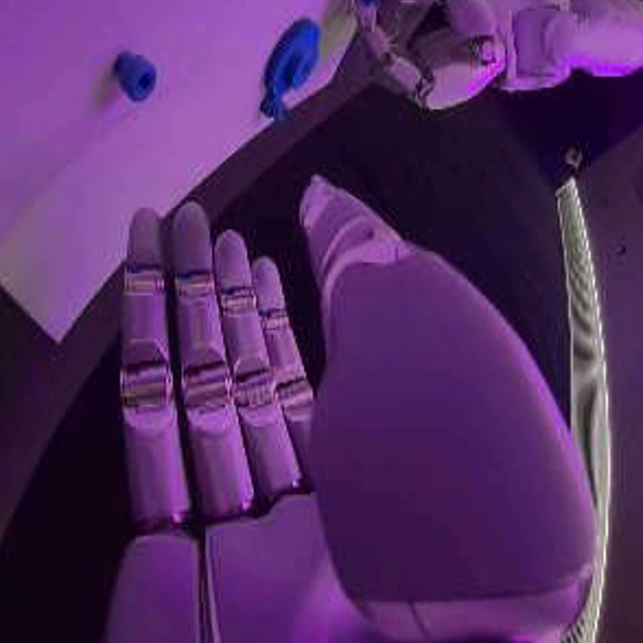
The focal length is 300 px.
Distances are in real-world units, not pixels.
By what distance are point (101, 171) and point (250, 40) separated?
114mm

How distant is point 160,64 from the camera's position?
0.364 feet

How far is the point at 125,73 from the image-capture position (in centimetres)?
8.4

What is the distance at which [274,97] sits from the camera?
0.227 meters

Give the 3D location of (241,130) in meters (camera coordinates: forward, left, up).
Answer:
(0.242, 0.075, 0.138)

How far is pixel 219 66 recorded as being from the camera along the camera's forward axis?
0.502ft

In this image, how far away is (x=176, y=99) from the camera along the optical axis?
0.140 metres

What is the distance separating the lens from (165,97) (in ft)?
0.427

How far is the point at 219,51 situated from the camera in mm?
142

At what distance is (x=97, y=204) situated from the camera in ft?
0.434

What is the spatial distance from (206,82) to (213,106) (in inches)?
0.97

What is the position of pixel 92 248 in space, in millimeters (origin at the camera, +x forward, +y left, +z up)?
(150, 141, 35)

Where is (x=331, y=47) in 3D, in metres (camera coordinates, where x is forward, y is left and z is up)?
(0.273, -0.005, 0.244)

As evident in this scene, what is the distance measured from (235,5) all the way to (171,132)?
0.071 metres

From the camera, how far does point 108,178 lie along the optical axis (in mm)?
129
